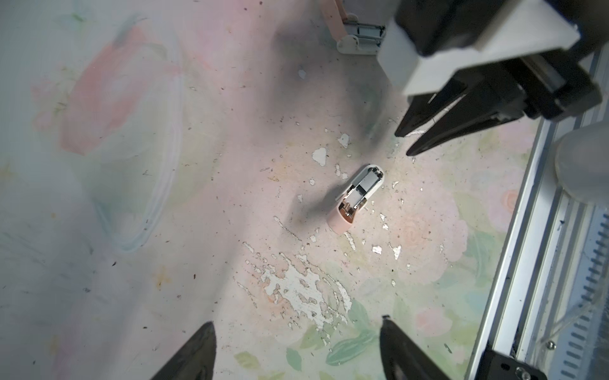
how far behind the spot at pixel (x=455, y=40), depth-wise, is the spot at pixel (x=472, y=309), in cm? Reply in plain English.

Looks like 17.3 cm.

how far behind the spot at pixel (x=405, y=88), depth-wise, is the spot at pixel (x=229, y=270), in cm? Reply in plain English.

Looks like 15.5 cm.

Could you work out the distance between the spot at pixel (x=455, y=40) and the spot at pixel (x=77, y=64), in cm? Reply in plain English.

That's roughly 38.9 cm.

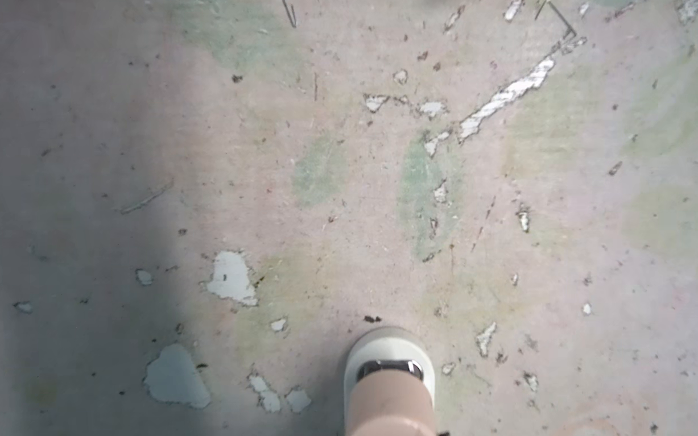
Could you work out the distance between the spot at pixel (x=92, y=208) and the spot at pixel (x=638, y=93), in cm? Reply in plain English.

That's roughly 16.0 cm.

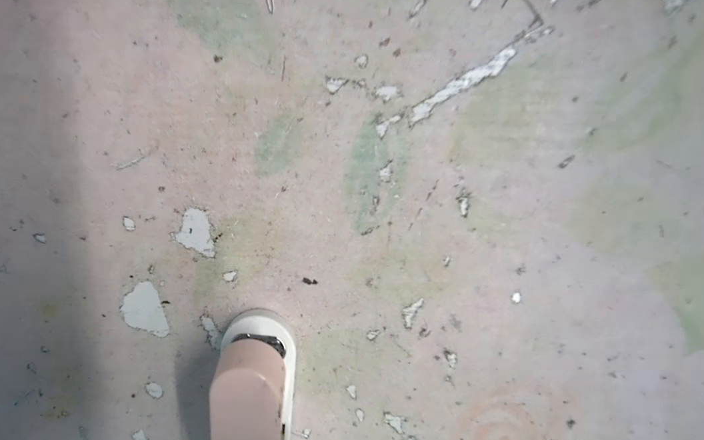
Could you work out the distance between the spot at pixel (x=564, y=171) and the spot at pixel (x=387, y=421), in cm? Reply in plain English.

That's roughly 9.7 cm.

